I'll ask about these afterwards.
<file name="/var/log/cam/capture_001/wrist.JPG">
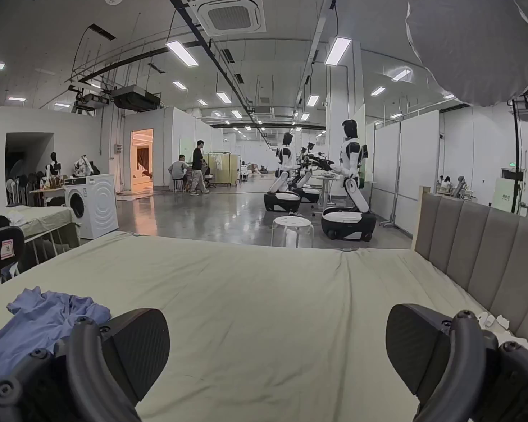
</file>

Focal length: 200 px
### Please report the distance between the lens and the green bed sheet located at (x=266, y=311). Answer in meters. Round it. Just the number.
0.6

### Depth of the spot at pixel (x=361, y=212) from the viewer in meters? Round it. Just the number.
2.5

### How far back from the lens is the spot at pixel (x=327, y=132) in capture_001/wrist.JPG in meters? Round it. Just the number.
5.8

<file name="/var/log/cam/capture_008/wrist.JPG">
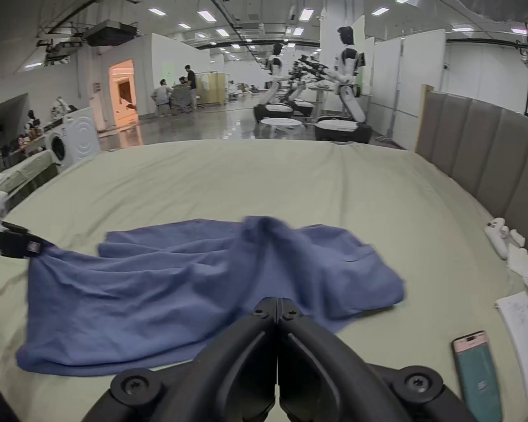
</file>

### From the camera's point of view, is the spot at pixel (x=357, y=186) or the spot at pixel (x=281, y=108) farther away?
spot at pixel (x=281, y=108)

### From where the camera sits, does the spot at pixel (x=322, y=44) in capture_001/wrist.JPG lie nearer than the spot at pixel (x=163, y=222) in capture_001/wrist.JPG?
No

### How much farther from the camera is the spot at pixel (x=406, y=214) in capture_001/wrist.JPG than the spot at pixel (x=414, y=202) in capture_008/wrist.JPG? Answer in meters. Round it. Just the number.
2.2

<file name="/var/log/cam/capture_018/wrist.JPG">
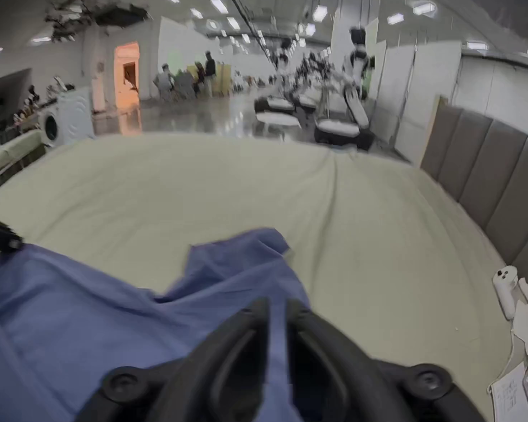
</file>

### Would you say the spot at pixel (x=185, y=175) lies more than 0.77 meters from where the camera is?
No

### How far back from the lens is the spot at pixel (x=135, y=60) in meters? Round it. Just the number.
4.9

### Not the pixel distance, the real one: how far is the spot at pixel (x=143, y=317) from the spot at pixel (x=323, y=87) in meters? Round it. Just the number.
3.9

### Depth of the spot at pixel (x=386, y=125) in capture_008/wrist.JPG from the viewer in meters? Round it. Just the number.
2.9

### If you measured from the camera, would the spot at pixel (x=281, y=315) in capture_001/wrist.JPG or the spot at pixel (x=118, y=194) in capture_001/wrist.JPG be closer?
spot at pixel (x=281, y=315) in capture_001/wrist.JPG

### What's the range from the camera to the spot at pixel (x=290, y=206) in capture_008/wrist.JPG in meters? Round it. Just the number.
0.4

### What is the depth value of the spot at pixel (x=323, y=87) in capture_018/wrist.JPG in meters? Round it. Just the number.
3.1

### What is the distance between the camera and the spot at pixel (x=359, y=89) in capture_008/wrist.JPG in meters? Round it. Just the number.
2.1

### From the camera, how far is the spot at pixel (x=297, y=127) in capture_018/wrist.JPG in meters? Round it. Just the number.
1.3

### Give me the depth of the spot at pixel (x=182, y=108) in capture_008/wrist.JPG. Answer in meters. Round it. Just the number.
5.8

